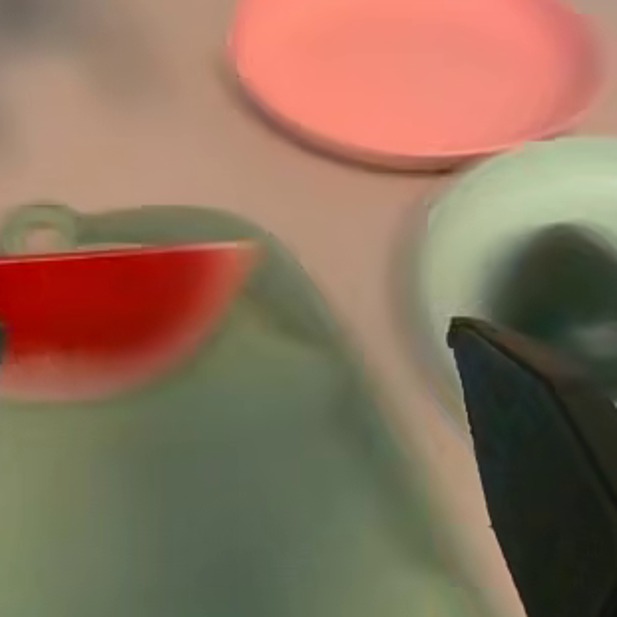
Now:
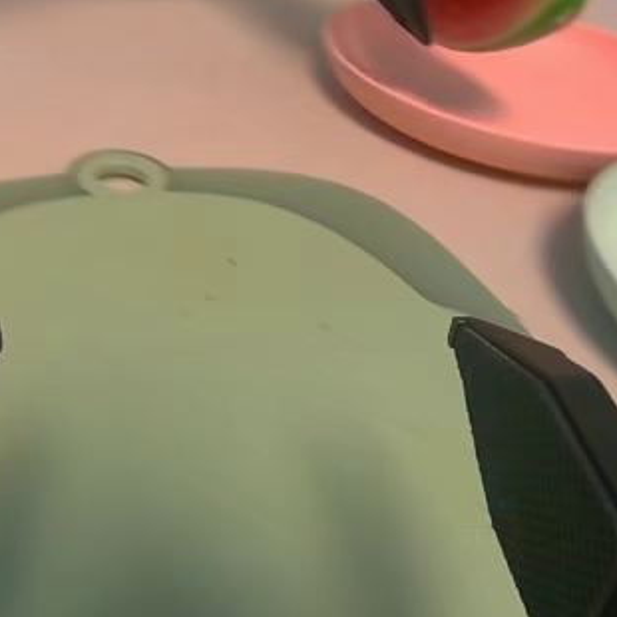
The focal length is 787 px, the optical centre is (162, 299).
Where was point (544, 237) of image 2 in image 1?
[400, 241]
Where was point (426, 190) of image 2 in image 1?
[305, 198]
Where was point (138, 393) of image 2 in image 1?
[40, 446]
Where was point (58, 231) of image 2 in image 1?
out of view
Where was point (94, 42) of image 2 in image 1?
[24, 58]
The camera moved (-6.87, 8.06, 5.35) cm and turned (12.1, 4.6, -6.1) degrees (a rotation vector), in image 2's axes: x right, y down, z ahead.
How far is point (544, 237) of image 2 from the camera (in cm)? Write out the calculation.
Same point in image 1: (400, 241)
Lens distortion: small
With the camera's turn undone = (400, 241) rotated by (-12.1, -4.6, 6.1) degrees = (330, 429)
Disparity in x = 330 − 544 = -214 px
Pixels from centre = 330 − 162 = 168 px
Depth = (focal length × move right − pixels from centre × move ahead) / disparity = (787 × (-6.87) − 168 × 5.35) / (-214) = (-5406.69 − 898.8) / (-214) = -6305.49 / (-214) = 29.5 cm
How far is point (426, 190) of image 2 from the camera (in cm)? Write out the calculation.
Same point in image 1: (305, 198)
Lens distortion: small
With the camera's turn undone = (305, 198) rotated by (-12.1, -4.6, 6.1) degrees = (241, 377)
Disparity in y = 377 − 190 = 187 px
Pixels from centre = 377 − 299 = 78 px
Depth = (focal length × move down − pixels from centre × move ahead) / disparity = (787 × 8.06 − 78 × 5.35) / 187 = (6343.22 − 417.3) / 187 = 5925.92 / 187 = 31.7 cm
